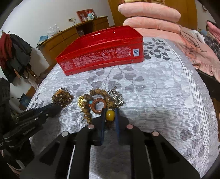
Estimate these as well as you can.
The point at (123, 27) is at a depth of 0.300 m.
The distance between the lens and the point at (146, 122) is 0.110 m.
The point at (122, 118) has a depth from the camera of 0.095 m.
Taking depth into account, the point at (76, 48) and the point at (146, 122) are 0.373 m apart.
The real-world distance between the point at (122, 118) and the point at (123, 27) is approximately 0.377 m.
